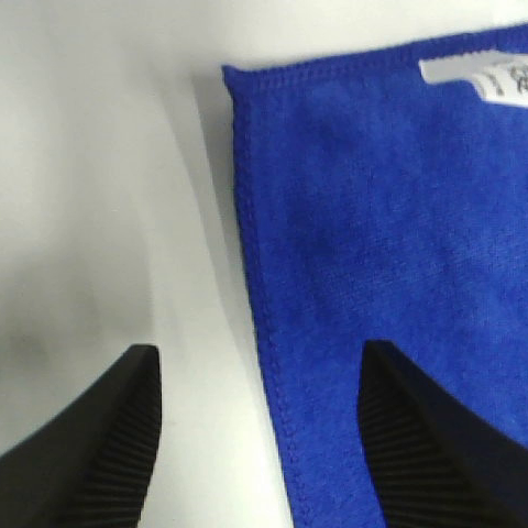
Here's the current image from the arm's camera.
Prompt: Which way must you shift to be aligned with the small white printed tag at 518,79: left or right?
Response: The side of the gripper that the small white printed tag at 518,79 is on is the right.

Prompt: how far till the fingertips are even with the blue towel at 418,215
Response: The approach-axis offset between the TCP and the blue towel at 418,215 is 2.1 inches.

Prompt: To center the blue towel at 418,215 on the gripper's axis, what sideways and vertical motion is required?
Response: The sideways and vertical offset from the gripper's axis to the blue towel at 418,215 is 1.9 inches right and 0.9 inches up.

Prompt: Along the line the hand is pointing, how far ahead of the fingertips does the small white printed tag at 518,79 lie?
Response: For the fingertips to be even with the small white printed tag at 518,79, the arm must advance 2.5 inches.

